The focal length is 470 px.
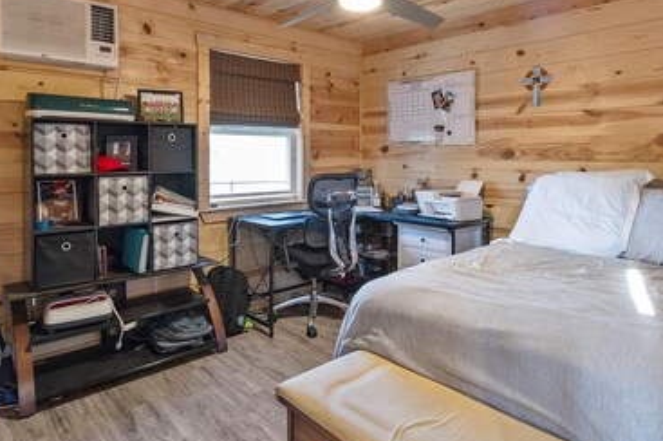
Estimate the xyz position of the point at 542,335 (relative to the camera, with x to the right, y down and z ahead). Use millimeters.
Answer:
(634, 332, 1483)

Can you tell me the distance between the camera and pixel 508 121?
11.4ft

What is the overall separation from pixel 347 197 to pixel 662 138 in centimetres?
197

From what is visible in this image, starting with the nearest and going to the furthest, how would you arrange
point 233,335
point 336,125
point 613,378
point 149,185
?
point 613,378
point 149,185
point 233,335
point 336,125

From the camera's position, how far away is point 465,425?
147 cm

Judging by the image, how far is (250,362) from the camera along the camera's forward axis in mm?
2955

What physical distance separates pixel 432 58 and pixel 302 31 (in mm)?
1142

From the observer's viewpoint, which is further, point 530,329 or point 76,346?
point 76,346

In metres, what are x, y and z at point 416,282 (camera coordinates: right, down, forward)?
(0.34, 0.24, 1.96)

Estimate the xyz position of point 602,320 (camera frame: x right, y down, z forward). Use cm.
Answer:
(84, 30, 153)

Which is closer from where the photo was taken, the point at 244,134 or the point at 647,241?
the point at 647,241

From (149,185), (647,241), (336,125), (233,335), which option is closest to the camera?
(647,241)

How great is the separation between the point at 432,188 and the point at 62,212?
273 centimetres

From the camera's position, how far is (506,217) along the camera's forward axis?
11.7 ft

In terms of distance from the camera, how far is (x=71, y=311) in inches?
104

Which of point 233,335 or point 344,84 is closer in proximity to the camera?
point 233,335

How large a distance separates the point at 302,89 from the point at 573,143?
2.14m

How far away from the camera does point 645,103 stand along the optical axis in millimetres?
2830

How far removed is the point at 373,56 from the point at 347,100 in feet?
1.57

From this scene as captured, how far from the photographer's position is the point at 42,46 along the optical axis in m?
2.58

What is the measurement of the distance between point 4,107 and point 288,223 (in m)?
1.81

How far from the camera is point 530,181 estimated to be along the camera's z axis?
340 centimetres

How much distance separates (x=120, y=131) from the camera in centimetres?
286
